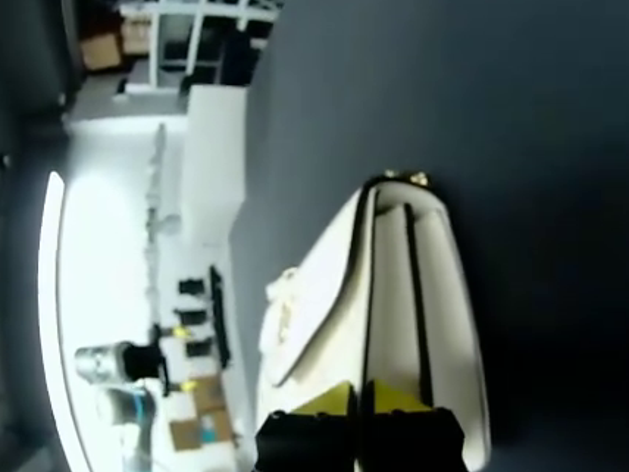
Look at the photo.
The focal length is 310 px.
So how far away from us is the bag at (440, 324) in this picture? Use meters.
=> Around 0.123 m.
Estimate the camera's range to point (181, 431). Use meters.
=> Its depth is about 2.106 m.
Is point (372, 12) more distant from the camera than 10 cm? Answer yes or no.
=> yes
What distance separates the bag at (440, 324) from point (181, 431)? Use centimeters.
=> Best guess: 282.0 cm.
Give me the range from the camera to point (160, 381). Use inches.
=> Estimated at 20.2 in.
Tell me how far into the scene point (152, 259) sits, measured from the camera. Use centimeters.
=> Depth: 204.1 cm.
